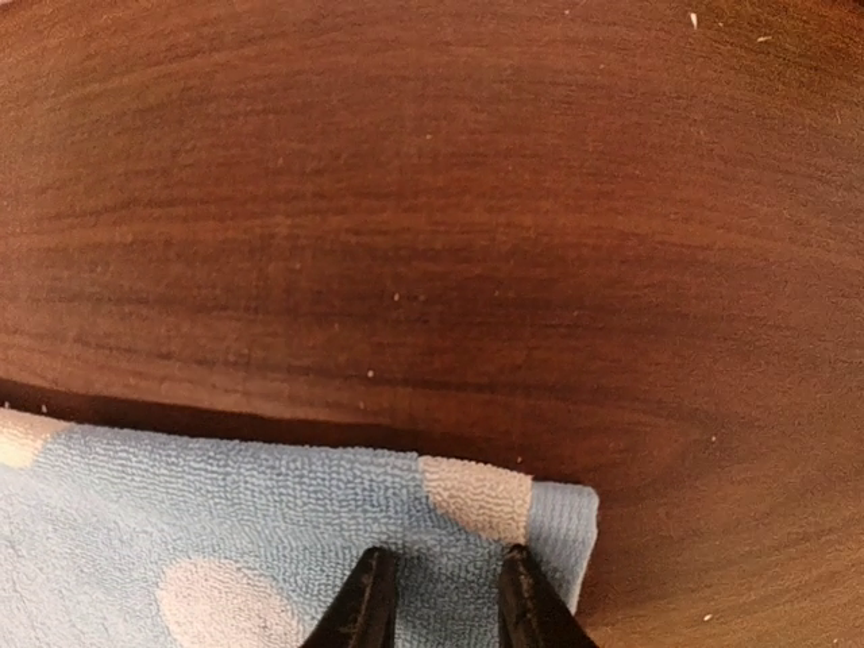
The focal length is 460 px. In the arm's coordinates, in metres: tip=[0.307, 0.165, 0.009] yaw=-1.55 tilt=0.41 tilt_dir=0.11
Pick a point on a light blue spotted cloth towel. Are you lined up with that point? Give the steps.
Light blue spotted cloth towel: at (145, 540)
Spot straight below the gripper: (446, 566)
Gap right in the picture ≈ -0.078 m
Gap up in the picture ≈ 0.000 m
Picture right, in the arm's axes = (cos(yaw), sin(yaw)) = (cos(-1.55), sin(-1.55)) = (0.021, -1.000)
Picture up, in the arm's axes = (-sin(yaw), cos(yaw)) = (1.000, 0.021)
Move = gap right × picture right + gap up × picture up = -0.078 × (0.021, -1.000) + 0.000 × (1.000, 0.021) = (-0.002, 0.078) m
New position = tip + move = (0.307, 0.165) + (-0.002, 0.078) = (0.305, 0.243) m
Length of the move = √((-0.002)² + 0.078²) = 0.078 m
Lined up (within 0.02 m)? 0.078 ≥ 0.02, so no
